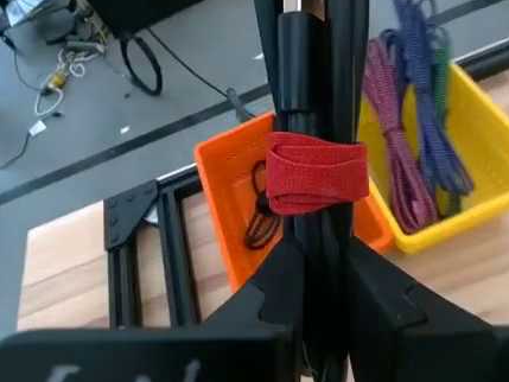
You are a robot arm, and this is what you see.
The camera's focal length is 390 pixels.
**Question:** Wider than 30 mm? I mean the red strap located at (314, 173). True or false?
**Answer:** False

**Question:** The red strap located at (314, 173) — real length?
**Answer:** 24 mm

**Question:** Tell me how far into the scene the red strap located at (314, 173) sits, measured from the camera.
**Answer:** 85 mm

